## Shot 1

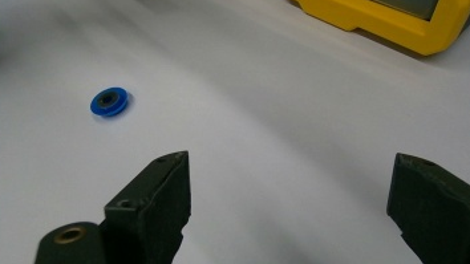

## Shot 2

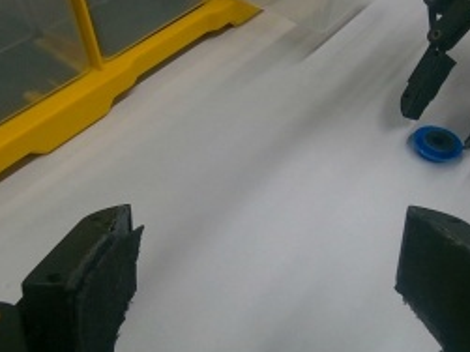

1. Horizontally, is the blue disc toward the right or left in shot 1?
left
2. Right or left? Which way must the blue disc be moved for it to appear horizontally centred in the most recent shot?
left
